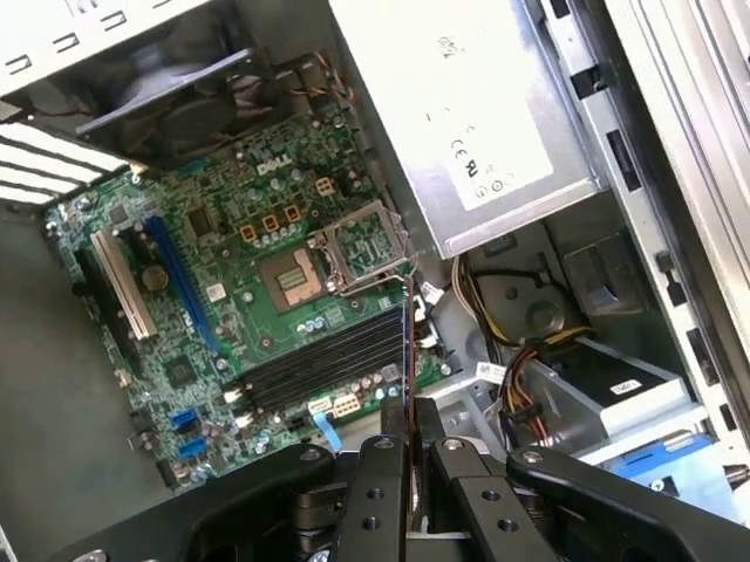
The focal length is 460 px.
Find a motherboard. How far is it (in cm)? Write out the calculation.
Pixel: (238, 275)
Edge pixels: (107, 350), (408, 251)
Size in pixels = √((408 − 107)² + (350 − 251)²) = 317 px
Real size ≈ 24.9 cm
Distance from the camera = focal length × real size / size in pixels = 460 × 24.9 / 317 = 36.1 cm
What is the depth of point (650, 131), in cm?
19.0
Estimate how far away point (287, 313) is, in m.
0.356
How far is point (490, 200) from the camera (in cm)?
20.7
